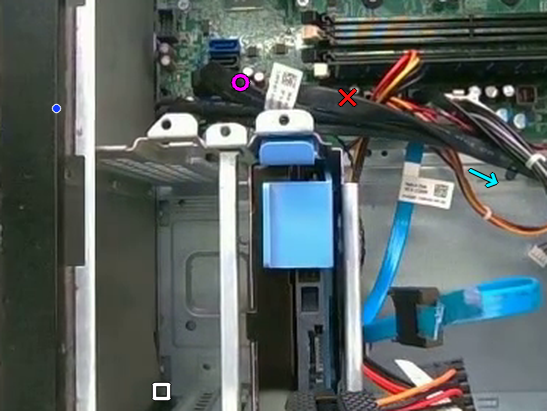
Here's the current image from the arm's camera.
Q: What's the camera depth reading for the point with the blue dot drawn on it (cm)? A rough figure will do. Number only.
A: 16
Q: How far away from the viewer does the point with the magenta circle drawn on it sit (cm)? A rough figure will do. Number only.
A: 25
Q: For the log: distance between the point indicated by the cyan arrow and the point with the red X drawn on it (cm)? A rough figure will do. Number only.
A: 12
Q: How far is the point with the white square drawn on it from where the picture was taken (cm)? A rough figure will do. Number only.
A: 33
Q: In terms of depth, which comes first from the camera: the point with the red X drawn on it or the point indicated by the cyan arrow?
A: point with the red X drawn on it
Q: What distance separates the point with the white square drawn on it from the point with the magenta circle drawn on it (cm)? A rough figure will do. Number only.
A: 18
